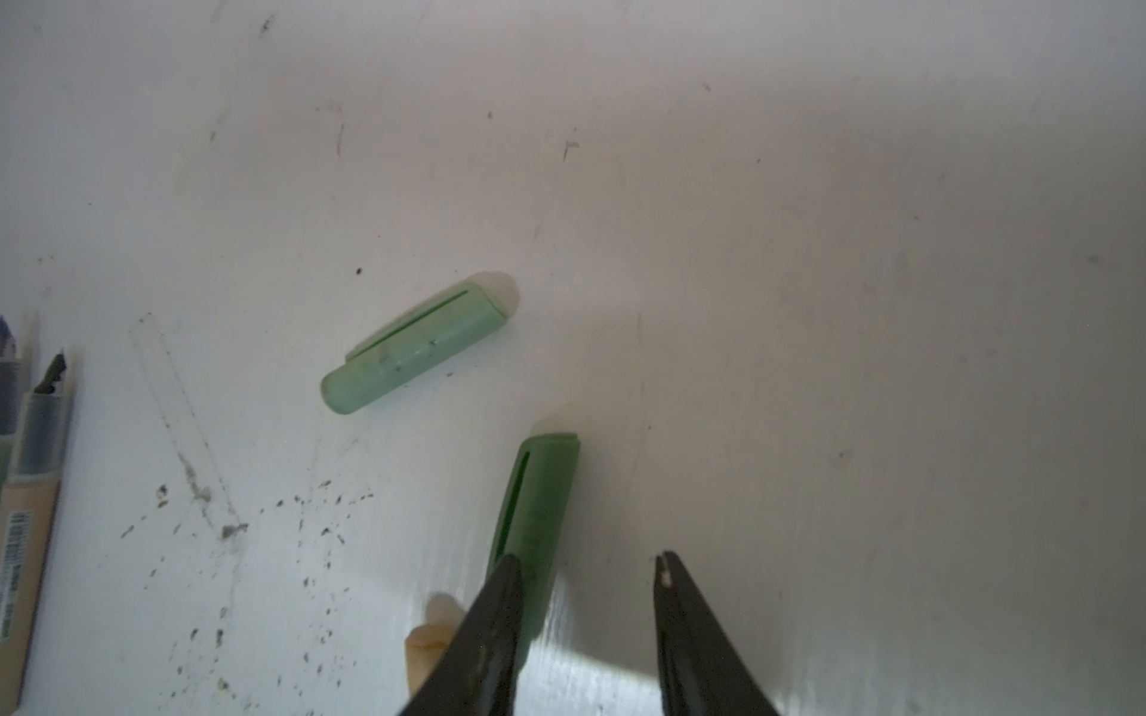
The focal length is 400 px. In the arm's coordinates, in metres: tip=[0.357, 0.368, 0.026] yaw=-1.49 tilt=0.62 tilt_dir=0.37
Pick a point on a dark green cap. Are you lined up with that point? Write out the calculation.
Dark green cap: pixel (539, 495)
Spot straight below the gripper: (596, 554)
Error right in the image ≈ -0.012 m
Error up in the image ≈ 0.018 m
Image right, in the arm's axes = (cos(yaw), sin(yaw)) = (cos(-1.49), sin(-1.49)) = (0.081, -0.997)
Image up, in the arm's axes = (-sin(yaw), cos(yaw)) = (0.997, 0.081)
Move = error right × image right + error up × image up = -0.012 × (0.081, -0.997) + 0.018 × (0.997, 0.081) = (0.017, 0.013) m
Target = tip + move = (0.357, 0.368) + (0.017, 0.013) = (0.374, 0.381) m
Length of the move = √(0.017² + 0.013²) = 0.021 m
Lined up (within 0.02 m)? 0.021 ≥ 0.02, so no
